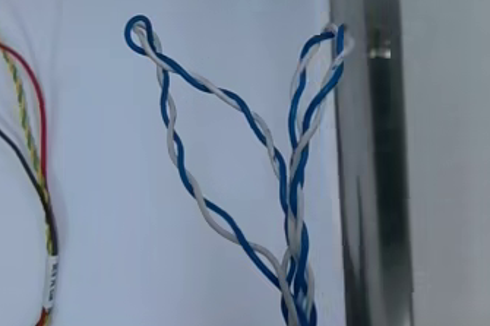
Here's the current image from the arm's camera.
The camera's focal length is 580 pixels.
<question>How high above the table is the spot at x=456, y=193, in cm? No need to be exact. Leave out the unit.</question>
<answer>0</answer>
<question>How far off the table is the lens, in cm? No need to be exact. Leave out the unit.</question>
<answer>23</answer>
